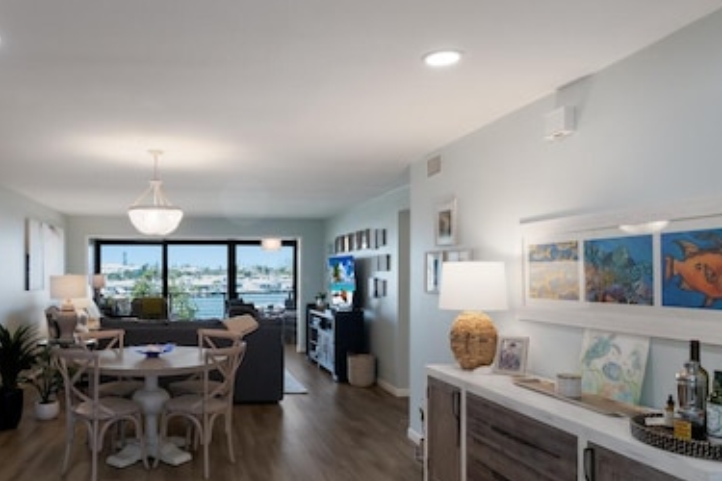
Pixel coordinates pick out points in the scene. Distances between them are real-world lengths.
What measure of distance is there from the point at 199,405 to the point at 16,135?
2.32 metres

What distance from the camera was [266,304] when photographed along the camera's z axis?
1102 centimetres

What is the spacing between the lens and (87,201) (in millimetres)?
7307

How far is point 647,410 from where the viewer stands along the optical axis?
2.48 m

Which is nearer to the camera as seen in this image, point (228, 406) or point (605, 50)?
point (605, 50)

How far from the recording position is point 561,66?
2.96m

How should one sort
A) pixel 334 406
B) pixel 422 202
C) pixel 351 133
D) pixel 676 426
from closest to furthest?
1. pixel 676 426
2. pixel 351 133
3. pixel 422 202
4. pixel 334 406

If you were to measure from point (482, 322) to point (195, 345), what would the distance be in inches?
128

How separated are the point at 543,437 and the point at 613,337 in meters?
0.62

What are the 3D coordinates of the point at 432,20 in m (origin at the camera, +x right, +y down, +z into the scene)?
(0.26, -0.84, 2.38)

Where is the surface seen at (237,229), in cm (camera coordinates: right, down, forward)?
(-222, -18, 1010)

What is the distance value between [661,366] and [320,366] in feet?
21.8

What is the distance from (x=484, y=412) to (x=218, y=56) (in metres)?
2.14

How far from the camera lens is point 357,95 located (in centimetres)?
324

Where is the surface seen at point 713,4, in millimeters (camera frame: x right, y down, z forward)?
(1250, -843, 2402)

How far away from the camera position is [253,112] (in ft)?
11.4

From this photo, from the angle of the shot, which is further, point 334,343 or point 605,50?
point 334,343

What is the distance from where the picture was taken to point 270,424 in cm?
544

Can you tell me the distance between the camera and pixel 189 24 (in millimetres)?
2270

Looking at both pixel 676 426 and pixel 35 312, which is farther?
pixel 35 312

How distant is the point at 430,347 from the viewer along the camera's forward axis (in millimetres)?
4686

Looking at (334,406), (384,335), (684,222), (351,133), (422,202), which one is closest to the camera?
(684,222)

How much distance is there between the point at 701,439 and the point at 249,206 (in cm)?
685
